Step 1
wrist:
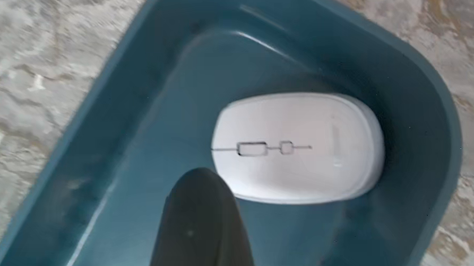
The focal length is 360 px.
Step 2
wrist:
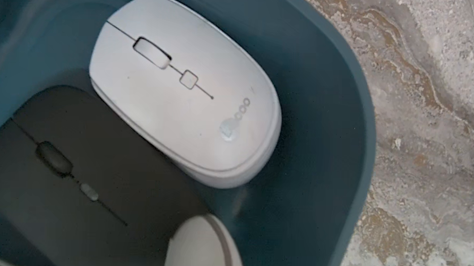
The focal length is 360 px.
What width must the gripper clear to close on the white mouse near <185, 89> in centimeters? 5.8
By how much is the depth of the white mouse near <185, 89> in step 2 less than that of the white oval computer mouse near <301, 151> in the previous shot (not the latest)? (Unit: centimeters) 4.1
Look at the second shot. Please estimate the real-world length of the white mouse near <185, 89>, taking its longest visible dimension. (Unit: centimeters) 9.5
